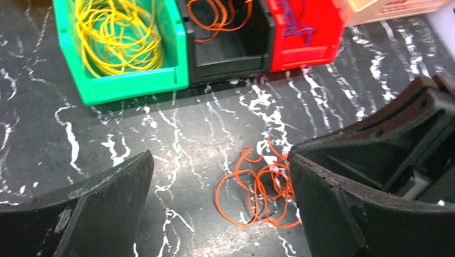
If the image were mirrored left to right before planning, on which side, right or left, would the green bin located at (x=109, y=88) appear? right
If the image were rotated by two quarter turns, would the green bin located at (x=109, y=88) sit on the left or right? right
